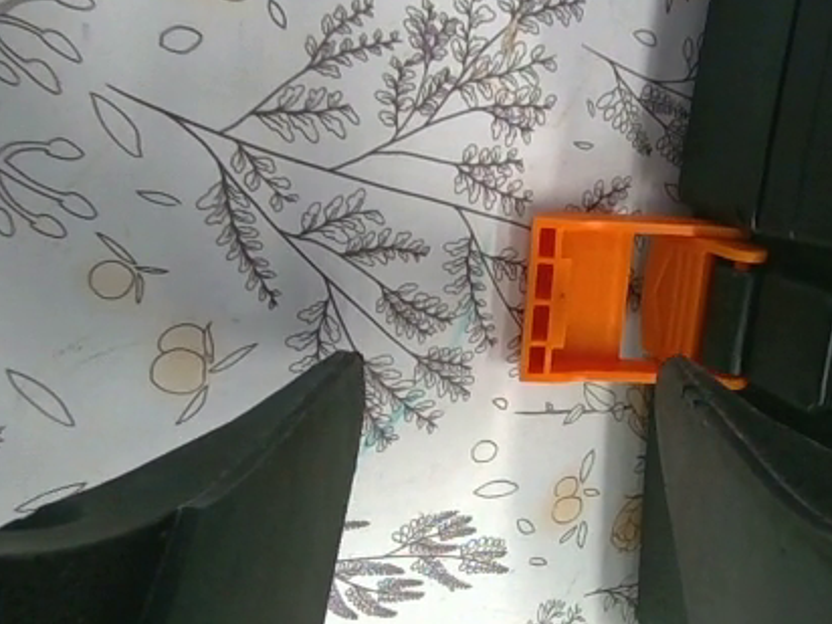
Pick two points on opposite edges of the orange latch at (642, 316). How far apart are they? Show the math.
True size ≈ 3.7 cm
Edges: (639, 381), (647, 216)
Size in the image = √((647 − 639)² + (381 − 216)²) = 165 px
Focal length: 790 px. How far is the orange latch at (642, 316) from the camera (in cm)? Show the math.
Depth = focal length × true size ÷ size in the image = 790 × 3.7 ÷ 165 = 17.7 cm
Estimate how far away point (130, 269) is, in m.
0.132
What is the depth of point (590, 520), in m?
0.201
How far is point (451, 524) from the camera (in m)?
0.179
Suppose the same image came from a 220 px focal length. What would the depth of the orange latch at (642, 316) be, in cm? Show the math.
Depth = focal length × true size ÷ size in the image = 220 × 3.7 ÷ 165 = 4.9 cm
